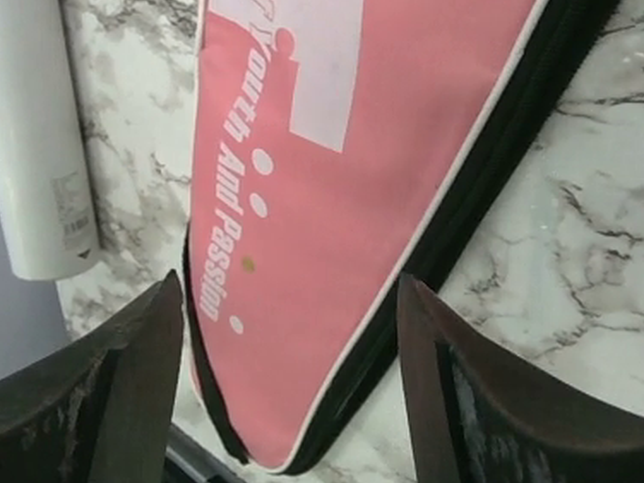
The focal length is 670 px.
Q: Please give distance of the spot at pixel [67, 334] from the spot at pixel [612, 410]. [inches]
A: 26.2 in
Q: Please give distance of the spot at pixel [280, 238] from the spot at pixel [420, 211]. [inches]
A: 3.1 in
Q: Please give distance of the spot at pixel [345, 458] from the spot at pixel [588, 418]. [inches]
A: 11.7 in
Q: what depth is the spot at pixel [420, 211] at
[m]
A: 0.240 m
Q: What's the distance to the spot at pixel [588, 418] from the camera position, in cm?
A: 7.7 cm
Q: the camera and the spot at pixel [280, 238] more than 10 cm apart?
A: Yes
